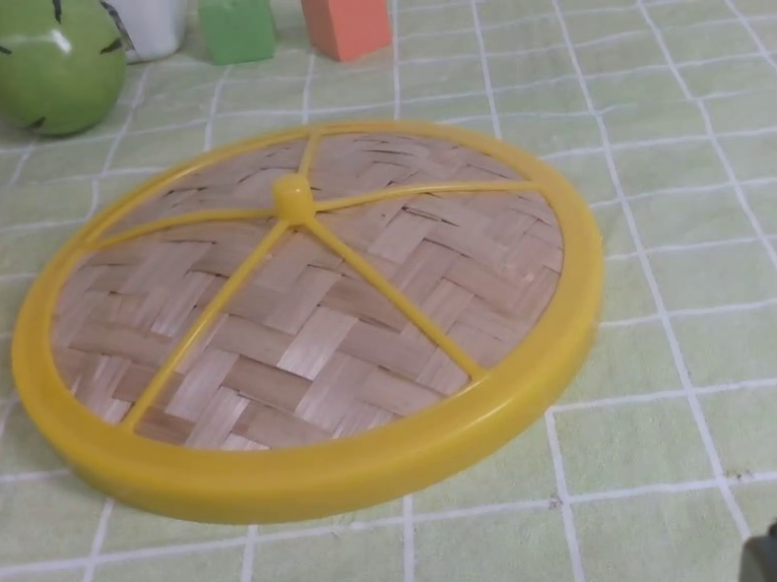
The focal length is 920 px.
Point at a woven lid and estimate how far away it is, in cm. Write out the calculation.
Location: (308, 291)
Opposite edges: (52, 346), (561, 235)
Size in the image = sqrt((561 - 52)^2 + (346 - 235)^2) = 521 px
Actual size ≈ 19.1 cm
Distance from the camera = focal length * actual size / size in the image = 920 * 19.1 / 521 = 33.7 cm
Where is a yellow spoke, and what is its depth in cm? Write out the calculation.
Location: (258, 255)
Opposite edges: (122, 429), (282, 221)
Size in the image = sqrt((282 - 122)^2 + (429 - 221)^2) = 262 px
Actual size ≈ 9.4 cm
Distance from the camera = focal length * actual size / size in the image = 920 * 9.4 / 262 = 33.0 cm
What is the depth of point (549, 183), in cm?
38.2
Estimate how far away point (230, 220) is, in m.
0.354
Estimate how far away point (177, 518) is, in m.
0.293
